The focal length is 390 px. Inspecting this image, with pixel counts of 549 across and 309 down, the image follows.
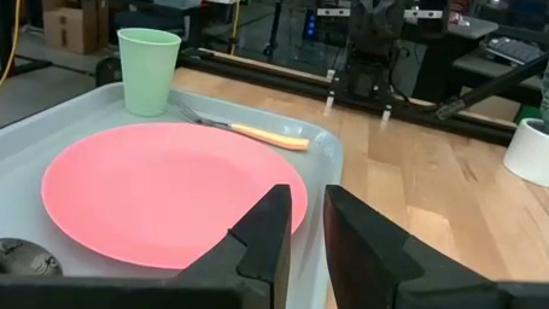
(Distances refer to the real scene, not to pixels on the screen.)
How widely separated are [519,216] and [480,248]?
0.389 ft

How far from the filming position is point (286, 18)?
3.343 metres

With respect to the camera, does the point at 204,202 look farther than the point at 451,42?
No

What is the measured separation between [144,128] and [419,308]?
474 millimetres

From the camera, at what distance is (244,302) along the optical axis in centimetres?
3.5

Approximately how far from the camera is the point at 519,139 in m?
0.614

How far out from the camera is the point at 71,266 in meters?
0.299

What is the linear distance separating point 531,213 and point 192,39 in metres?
1.919

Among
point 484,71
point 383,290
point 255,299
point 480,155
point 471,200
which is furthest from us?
point 484,71

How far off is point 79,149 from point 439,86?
0.989m

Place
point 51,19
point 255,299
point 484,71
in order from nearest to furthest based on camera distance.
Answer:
point 255,299
point 484,71
point 51,19

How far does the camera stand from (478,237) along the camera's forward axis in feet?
1.501

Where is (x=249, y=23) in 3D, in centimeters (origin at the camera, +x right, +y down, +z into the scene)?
(-22.3, -114.8, 336.5)

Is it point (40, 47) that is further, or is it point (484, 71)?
point (40, 47)

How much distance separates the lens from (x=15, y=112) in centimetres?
205.1

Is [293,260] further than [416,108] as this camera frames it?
No

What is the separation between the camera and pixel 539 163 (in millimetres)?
594

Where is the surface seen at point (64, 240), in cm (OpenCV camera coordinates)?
(-17.3, 7.1, 32.0)

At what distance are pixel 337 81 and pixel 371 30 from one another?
0.201 metres

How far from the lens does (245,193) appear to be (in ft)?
1.399

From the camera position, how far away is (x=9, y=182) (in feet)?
1.211

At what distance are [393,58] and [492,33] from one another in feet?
2.824

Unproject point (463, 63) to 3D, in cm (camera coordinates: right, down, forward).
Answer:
(51.1, -24.7, 104.4)
